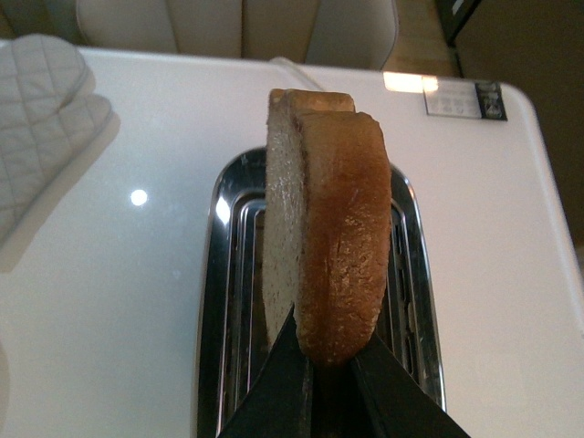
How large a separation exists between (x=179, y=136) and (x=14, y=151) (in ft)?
0.599

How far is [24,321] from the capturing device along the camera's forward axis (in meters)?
0.375

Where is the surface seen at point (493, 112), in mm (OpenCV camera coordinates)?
(312, -172, 560)

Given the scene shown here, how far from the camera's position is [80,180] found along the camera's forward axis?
0.435 meters

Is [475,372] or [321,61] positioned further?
[321,61]

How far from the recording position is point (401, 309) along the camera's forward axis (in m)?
0.240

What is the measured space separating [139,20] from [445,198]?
0.528 m

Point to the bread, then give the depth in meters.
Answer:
(324,237), 0.069 meters

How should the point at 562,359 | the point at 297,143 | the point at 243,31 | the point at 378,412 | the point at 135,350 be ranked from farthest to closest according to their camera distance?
the point at 243,31, the point at 562,359, the point at 135,350, the point at 297,143, the point at 378,412

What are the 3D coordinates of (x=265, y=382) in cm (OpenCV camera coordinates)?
(-0.5, 2.9, 6.6)

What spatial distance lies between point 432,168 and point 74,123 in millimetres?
469

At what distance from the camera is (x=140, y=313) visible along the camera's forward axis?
39.3cm

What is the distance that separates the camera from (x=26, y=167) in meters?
0.401

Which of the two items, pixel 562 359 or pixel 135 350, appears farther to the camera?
pixel 562 359

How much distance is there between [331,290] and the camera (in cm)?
7.0

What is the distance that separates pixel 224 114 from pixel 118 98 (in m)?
0.142

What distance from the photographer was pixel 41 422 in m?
0.347

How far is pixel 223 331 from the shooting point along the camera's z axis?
21.6 cm
